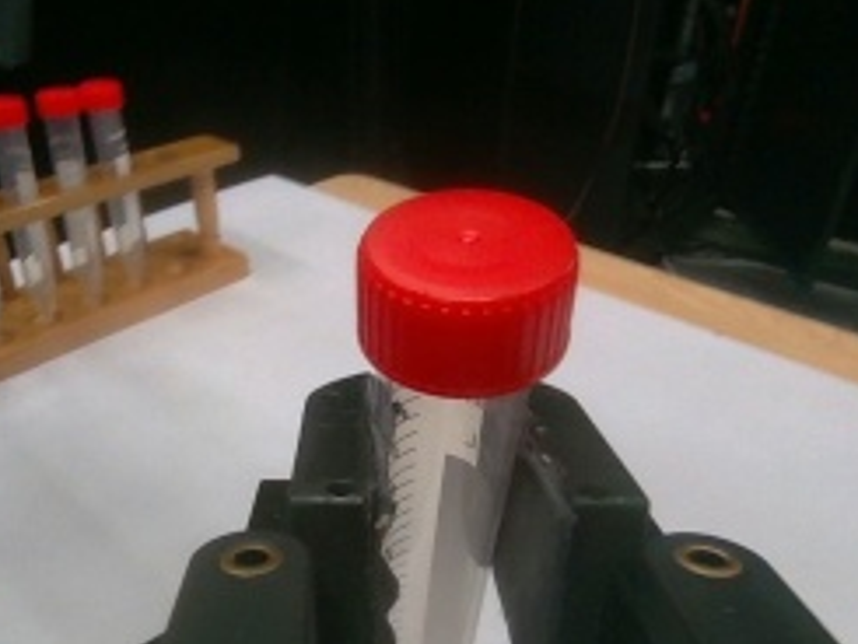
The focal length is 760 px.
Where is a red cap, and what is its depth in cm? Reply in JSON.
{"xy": [467, 271], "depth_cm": 5.7}
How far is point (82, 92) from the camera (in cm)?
38.8
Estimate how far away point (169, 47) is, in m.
1.28
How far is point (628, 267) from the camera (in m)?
0.56
